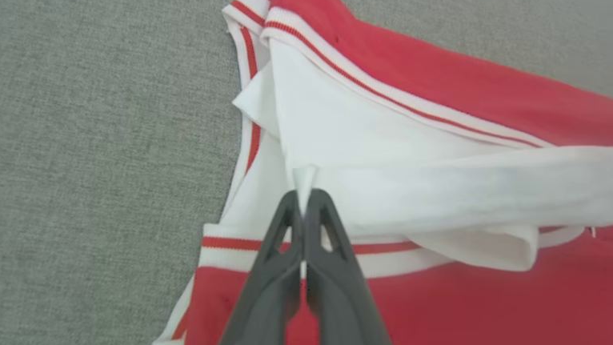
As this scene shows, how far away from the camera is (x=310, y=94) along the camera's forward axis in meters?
0.170

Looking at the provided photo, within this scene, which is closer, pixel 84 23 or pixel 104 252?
pixel 104 252

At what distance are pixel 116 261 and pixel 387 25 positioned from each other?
0.177m

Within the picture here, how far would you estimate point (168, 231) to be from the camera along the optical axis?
142 millimetres

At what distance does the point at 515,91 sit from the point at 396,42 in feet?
0.237

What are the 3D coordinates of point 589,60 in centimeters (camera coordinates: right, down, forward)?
(19.0, -7.5, 25.9)

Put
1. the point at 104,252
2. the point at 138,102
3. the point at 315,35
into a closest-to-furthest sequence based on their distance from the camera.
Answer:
the point at 104,252 < the point at 138,102 < the point at 315,35

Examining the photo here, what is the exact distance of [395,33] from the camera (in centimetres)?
20.8

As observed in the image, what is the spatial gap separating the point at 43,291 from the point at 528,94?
0.804 ft

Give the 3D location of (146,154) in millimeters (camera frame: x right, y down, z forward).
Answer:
(-62, -7, 150)

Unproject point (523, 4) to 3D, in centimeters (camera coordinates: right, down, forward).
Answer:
(14.8, -11.5, 26.6)

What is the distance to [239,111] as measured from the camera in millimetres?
168

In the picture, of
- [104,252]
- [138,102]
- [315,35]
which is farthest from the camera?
[315,35]

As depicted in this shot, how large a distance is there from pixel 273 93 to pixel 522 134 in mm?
130

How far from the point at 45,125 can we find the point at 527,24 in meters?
0.280

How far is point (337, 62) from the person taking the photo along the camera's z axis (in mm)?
182

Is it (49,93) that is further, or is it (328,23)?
(328,23)

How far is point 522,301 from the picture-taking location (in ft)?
0.558

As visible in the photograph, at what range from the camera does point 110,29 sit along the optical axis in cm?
16.7

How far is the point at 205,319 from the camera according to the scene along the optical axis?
132 millimetres

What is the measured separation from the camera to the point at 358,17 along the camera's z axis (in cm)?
21.0

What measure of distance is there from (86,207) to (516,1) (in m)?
0.288

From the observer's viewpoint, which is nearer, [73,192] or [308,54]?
[73,192]
